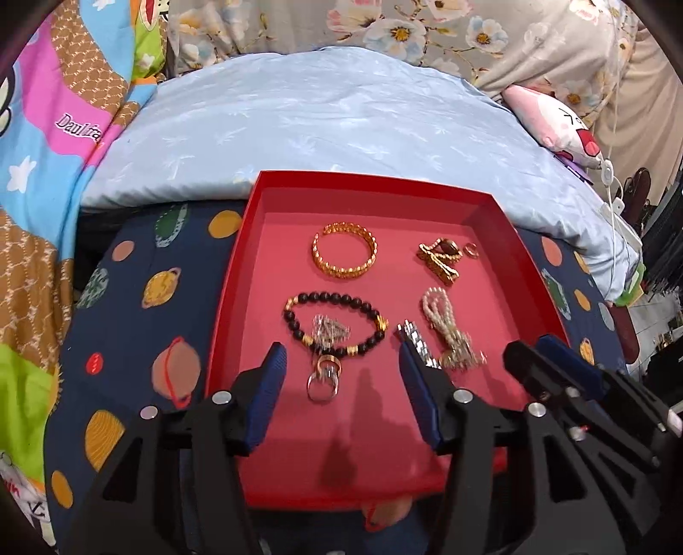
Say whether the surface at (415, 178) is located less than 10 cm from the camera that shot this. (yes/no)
no

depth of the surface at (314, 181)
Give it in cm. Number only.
22.5

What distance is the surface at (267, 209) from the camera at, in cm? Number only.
24.1

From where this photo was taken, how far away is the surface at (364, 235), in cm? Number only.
23.9

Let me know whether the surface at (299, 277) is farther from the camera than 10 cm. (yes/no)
yes

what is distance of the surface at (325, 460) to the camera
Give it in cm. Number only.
13.0

